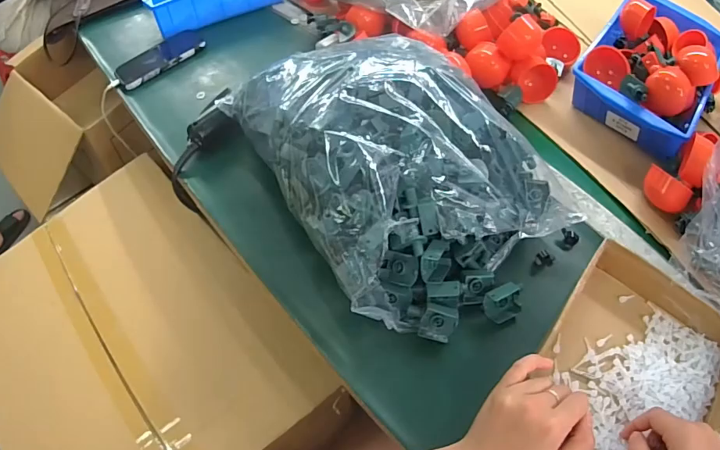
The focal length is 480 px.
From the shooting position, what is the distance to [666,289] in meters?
0.39

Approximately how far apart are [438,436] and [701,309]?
0.920 feet

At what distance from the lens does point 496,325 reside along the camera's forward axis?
0.42 m

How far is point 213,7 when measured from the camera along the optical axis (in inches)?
28.77

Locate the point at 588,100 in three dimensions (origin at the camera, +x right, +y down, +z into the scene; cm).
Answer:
(30.4, -16.7, 57.2)

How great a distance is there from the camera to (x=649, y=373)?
36.2cm

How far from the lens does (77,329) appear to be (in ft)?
1.70

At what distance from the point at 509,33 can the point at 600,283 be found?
323mm

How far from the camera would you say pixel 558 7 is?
2.527 ft

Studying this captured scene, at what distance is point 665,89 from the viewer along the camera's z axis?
1.600ft

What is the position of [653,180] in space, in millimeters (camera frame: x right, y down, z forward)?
(338, -53, 477)

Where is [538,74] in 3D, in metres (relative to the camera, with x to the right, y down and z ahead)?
(0.239, -0.202, 0.592)

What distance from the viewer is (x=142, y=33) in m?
0.81

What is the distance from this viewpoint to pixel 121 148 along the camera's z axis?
0.79 m
